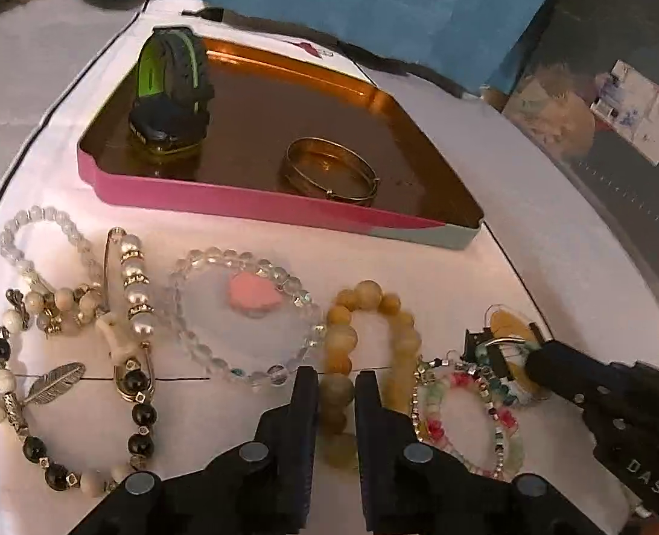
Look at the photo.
The image puts the spot at pixel (x=329, y=497) at a depth of 0.103 m.
distance from the green-and-black watch @ (x=173, y=88) to the pink-sided tray @ (x=242, y=199) is roughly 0.075 m
The direct distance between the spot at pixel (x=71, y=49) and the spot at pixel (x=407, y=335) works out to 0.390 m.
Checking the green-and-black watch @ (x=173, y=88) against the spot at pixel (x=509, y=289), the one with less depth is the green-and-black watch @ (x=173, y=88).
Between the pink-sided tray @ (x=242, y=199) and the spot at pixel (x=343, y=162), the one closer to the camera is the pink-sided tray @ (x=242, y=199).
Looking through the camera, the spot at pixel (x=71, y=49) is about 0.251 m away.
The camera is separated from the spot at pixel (x=407, y=335) by 0.158 m.
Of the spot at pixel (x=476, y=517) and the spot at pixel (x=591, y=108), the one sitting further away is the spot at pixel (x=591, y=108).
